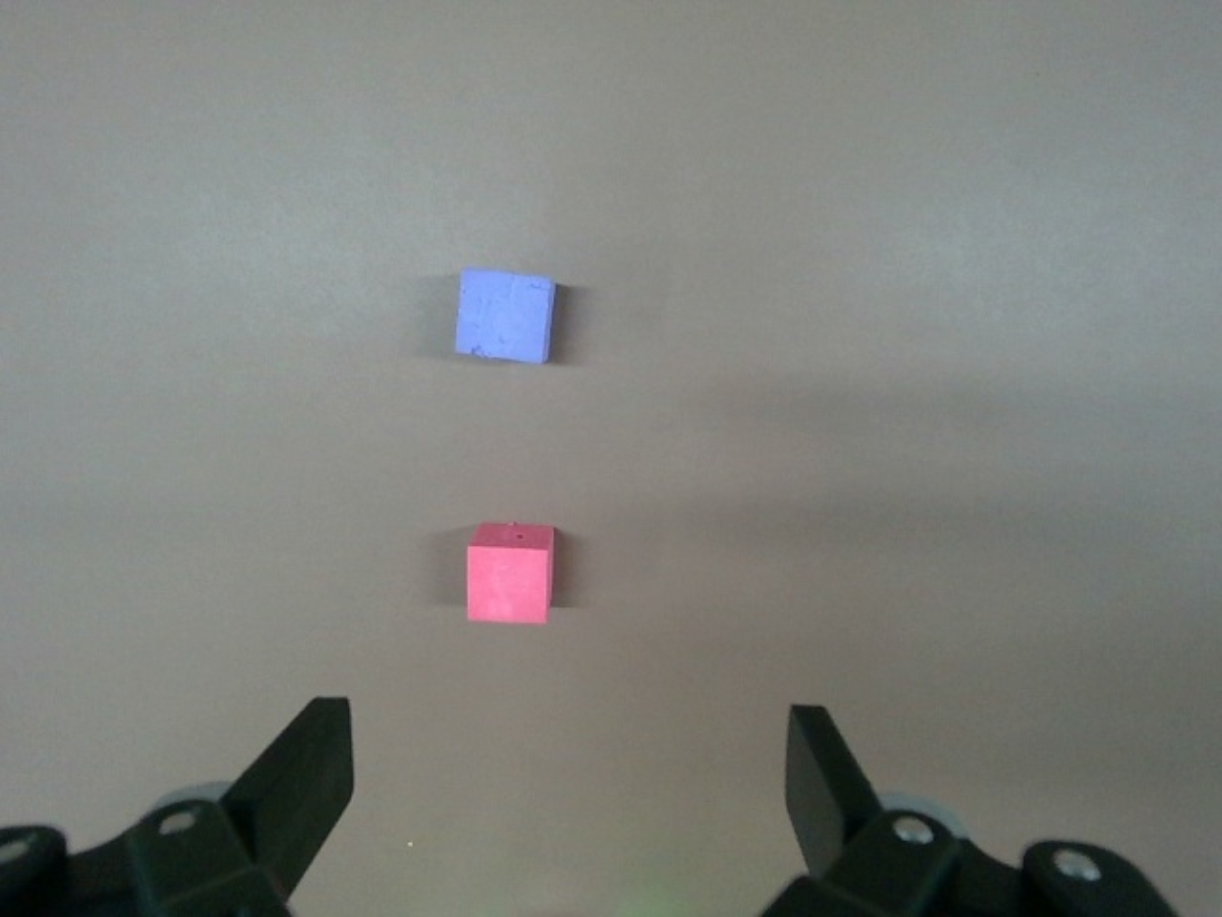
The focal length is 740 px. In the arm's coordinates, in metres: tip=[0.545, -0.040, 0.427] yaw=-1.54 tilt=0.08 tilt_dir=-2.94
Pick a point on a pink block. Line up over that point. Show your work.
Pink block: at (506, 553)
Spot straight below the gripper: (597, 457)
Gap right in the image: about -0.067 m
Gap up in the image: about -0.062 m
Image right, in the arm's axes = (cos(yaw), sin(yaw)) = (cos(-1.54), sin(-1.54)) = (0.031, -1.000)
Image up, in the arm's axes = (-sin(yaw), cos(yaw)) = (1.000, 0.031)
Move = gap right * image right + gap up * image up = -0.067 * (0.031, -1.000) + (-0.062) * (1.000, 0.031) = (-0.064, 0.065) m
Goal = tip + move = (0.545, -0.040) + (-0.064, 0.065) = (0.481, 0.025) m
Length of the move = sqrt((-0.064)^2 + 0.065^2) = 0.091 m
Already lined up (within 0.02 m)? 0.091 >= 0.02, so no
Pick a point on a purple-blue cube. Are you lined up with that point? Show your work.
Purple-blue cube: at (503, 306)
Spot straight below the gripper: (597, 457)
Gap right in the image: about -0.061 m
Gap up in the image: about 0.115 m
Image right, in the arm's axes = (cos(yaw), sin(yaw)) = (cos(-1.54), sin(-1.54)) = (0.031, -1.000)
Image up, in the arm's axes = (-sin(yaw), cos(yaw)) = (1.000, 0.031)
Move = gap right * image right + gap up * image up = -0.061 * (0.031, -1.000) + 0.115 * (1.000, 0.031) = (0.113, 0.065) m
Goal = tip + move = (0.545, -0.040) + (0.113, 0.065) = (0.658, 0.025) m
Length of the move = sqrt(0.113^2 + 0.065^2) = 0.130 m
Lined up (within 0.02 m)? 0.130 >= 0.02, so no
